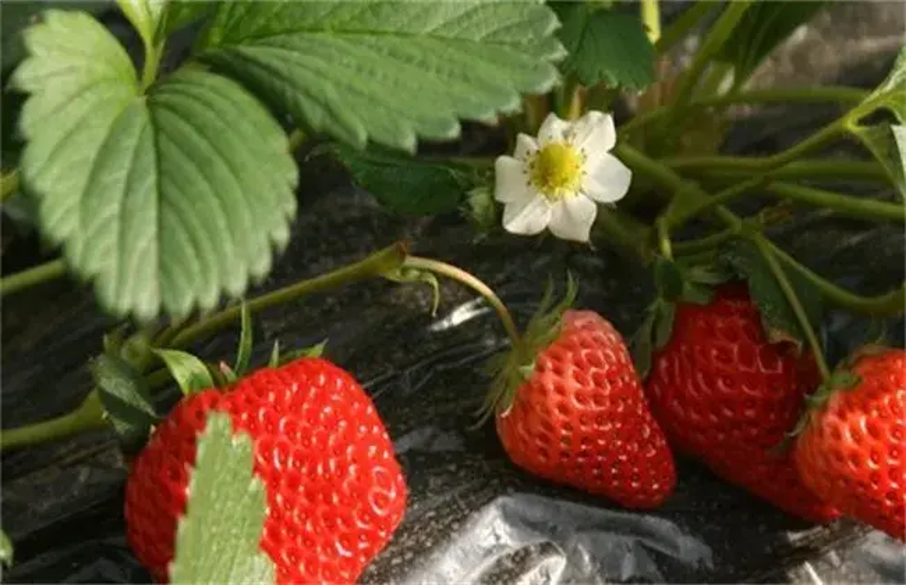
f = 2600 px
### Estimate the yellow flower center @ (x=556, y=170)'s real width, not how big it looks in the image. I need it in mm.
Around 11mm

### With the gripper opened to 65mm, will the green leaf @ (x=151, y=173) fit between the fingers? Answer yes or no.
Yes

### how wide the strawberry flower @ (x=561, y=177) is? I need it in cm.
Around 2.8cm

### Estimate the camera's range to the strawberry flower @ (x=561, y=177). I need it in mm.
Around 505mm

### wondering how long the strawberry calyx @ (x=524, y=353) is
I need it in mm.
Around 34mm

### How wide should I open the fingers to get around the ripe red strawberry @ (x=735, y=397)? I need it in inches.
Around 1.3in

